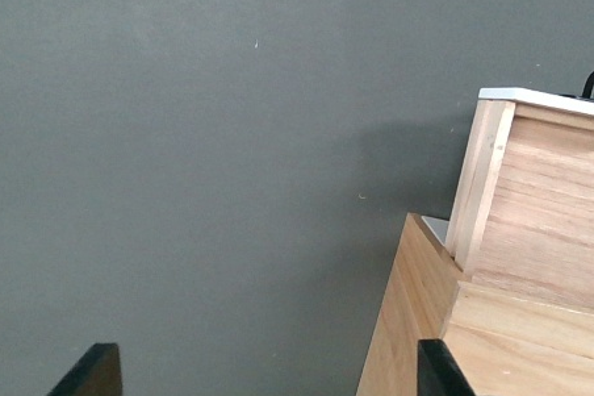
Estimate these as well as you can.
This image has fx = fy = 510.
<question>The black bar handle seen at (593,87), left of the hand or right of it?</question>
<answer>My answer: right.</answer>
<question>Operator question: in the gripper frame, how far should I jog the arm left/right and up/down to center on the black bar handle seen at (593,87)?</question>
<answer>It's 245 mm to the right and 117 mm up in the gripper's frame.</answer>
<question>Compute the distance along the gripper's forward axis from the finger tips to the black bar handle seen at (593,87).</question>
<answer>Approximately 258 mm.</answer>
